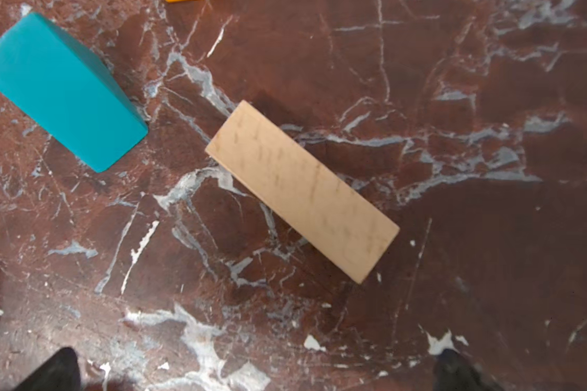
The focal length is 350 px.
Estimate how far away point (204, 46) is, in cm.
15.8
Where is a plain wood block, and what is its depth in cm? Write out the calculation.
Position in the image: (298, 187)
Edge pixels: (222, 126), (380, 256)
Apparent size = sqrt((380 - 222)^2 + (256 - 126)^2) = 205 px
Physical size ≈ 7.4 cm
Depth = focal length * physical size / apparent size = 350 * 7.4 / 205 = 12.6 cm
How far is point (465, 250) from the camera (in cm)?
13.9
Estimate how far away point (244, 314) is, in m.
0.145
